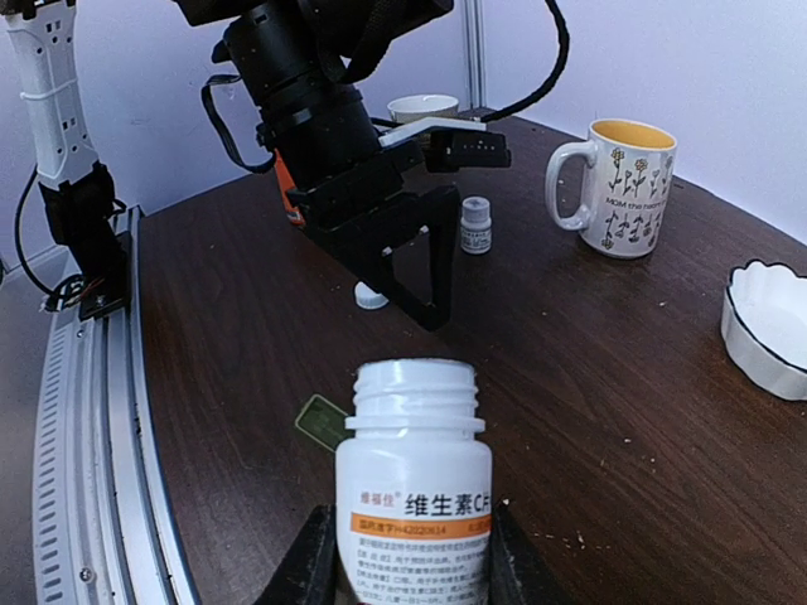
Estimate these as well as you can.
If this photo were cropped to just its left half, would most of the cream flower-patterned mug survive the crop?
no
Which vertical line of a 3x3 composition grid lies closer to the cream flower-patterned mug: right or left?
right
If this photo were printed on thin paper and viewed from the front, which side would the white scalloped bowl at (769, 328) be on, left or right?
right
